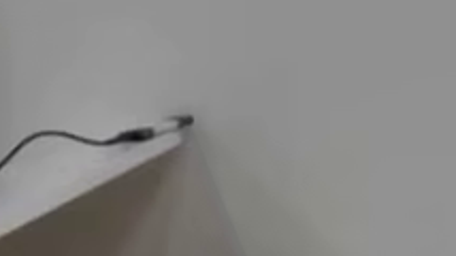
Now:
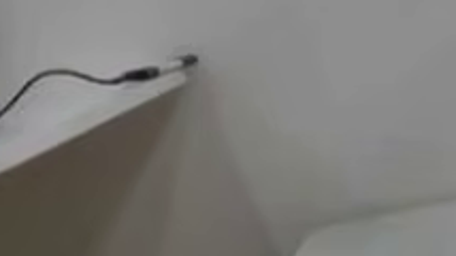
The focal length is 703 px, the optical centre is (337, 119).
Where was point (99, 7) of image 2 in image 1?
[97, 65]
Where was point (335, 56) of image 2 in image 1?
[332, 121]
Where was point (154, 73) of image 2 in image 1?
[149, 134]
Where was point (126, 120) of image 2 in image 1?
[118, 183]
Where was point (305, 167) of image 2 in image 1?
[300, 232]
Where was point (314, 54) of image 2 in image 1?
[311, 118]
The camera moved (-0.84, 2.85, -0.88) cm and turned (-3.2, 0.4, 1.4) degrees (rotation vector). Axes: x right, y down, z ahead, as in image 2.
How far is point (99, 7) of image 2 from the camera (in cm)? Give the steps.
In image 1: (97, 65)
Lens distortion: small
With the camera's turn undone = (97, 65) rotated by (3.2, -0.4, -1.4) degrees = (88, 31)
Shift in y = 31 - 7 = 24 px
Pixels from centre = 31 - 119 = -88 px
Depth = (focal length × move down - pixels from centre × move ahead) / shift = (703 × 2.85 - (-88) × (-0.88)) / 24 = (2003.55 - 77.44) / 24 = 1926.11 / 24 = 80.3 cm
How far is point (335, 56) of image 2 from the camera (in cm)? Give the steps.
In image 1: (332, 121)
Lens distortion: small
With the camera's turn undone = (332, 121) rotated by (3.2, -0.4, -1.4) degrees = (327, 82)
Shift in y = 82 - 56 = 26 px
Pixels from centre = 82 - 119 = -37 px
Depth = (focal length × move down - pixels from centre × move ahead) / shift = (703 × 2.85 - (-37) × (-0.88)) / 26 = (2003.55 - 32.56) / 26 = 1970.99 / 26 = 75.8 cm
